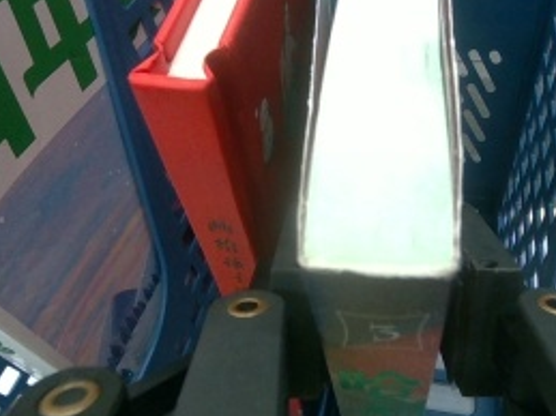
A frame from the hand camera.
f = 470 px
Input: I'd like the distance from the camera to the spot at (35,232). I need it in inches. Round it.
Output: Approximately 6 inches
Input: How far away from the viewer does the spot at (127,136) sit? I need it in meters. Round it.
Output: Approximately 0.19 meters
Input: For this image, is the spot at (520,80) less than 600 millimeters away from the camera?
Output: Yes
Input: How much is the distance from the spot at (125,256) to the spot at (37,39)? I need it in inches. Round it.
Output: Approximately 4 inches
